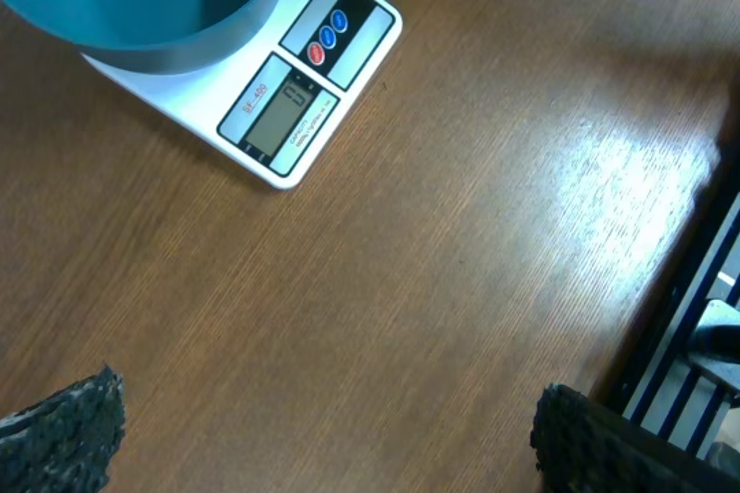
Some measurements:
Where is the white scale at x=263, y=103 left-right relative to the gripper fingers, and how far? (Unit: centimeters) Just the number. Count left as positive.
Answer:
+4.8
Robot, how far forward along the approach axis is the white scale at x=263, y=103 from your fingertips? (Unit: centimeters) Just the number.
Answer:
23.6
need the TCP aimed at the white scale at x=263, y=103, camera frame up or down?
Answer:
up
